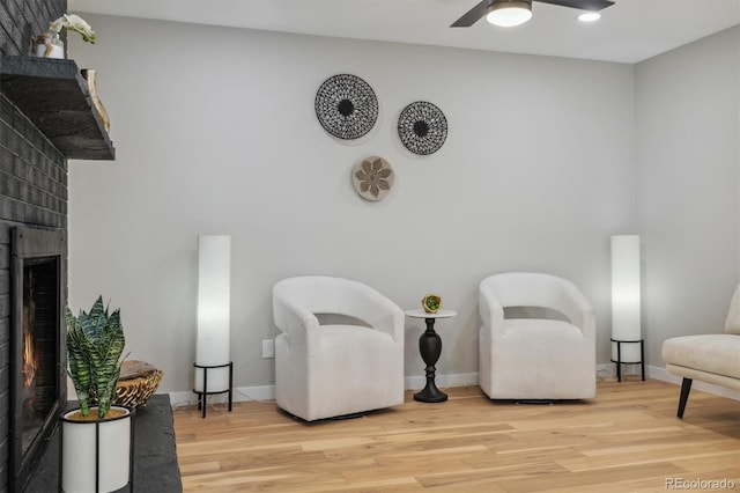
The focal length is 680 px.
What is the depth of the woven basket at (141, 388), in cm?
289.6
